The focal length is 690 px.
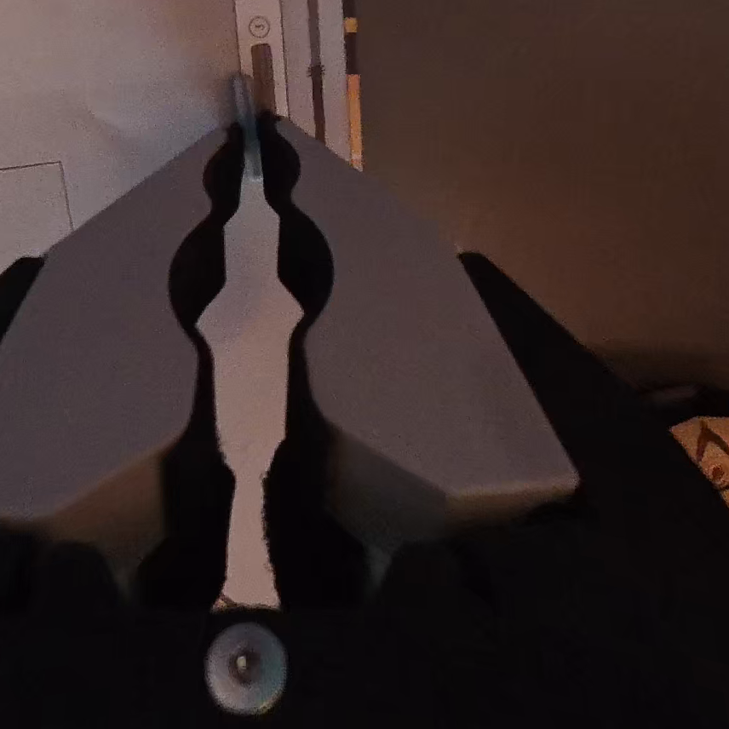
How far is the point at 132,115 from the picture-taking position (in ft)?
0.44

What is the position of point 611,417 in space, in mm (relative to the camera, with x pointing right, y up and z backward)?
(25, -4, -82)

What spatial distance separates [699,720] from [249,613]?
32 mm

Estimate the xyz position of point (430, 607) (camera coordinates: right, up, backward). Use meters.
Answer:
(0.004, -0.018, -0.064)

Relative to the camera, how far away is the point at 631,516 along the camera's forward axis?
7.4 centimetres

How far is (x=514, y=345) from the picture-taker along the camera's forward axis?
8.7 centimetres

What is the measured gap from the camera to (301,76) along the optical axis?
14.1 centimetres

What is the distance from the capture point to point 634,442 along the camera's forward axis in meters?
0.08

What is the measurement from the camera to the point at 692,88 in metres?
0.17

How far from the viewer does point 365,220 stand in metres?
0.10

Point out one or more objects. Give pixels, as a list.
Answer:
- thin grey rod (245, 125)

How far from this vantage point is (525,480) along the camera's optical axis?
0.07 m
